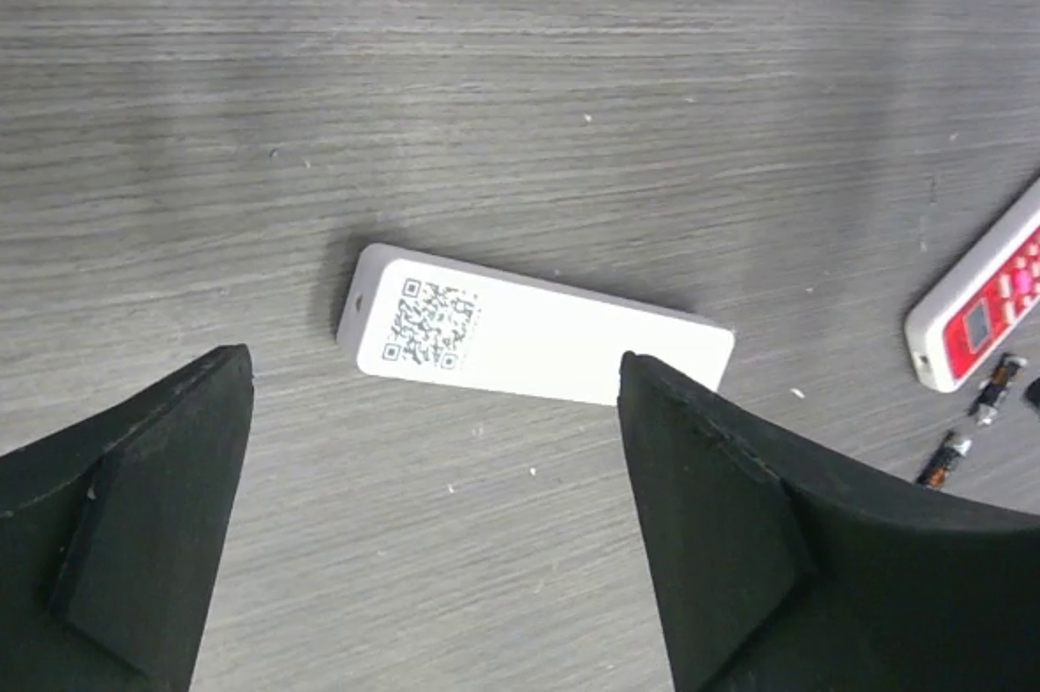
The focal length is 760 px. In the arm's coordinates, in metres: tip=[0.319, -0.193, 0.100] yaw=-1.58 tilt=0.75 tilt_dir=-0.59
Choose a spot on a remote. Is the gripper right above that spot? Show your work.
Remote: pixel (1019, 259)
Going straight down, the gripper lands at: (300, 266)
Error right in the picture ~ 0.354 m
Error up in the picture ~ -0.033 m
Picture right, in the arm's axes = (cos(yaw), sin(yaw)) = (cos(-1.58), sin(-1.58)) = (-0.009, -1.000)
Picture up, in the arm's axes = (-sin(yaw), cos(yaw)) = (1.000, -0.009)
Move = error right * picture right + error up * picture up = 0.354 * (-0.009, -1.000) + (-0.033) * (1.000, -0.009) = (-0.036, -0.354) m
Goal = tip + move = (0.319, -0.193) + (-0.036, -0.354) = (0.283, -0.547) m
Distance to move = sqrt((-0.036)**2 + (-0.354)**2) = 0.356 m
Lined up (within 0.02 m)? 0.356 >= 0.02, so no
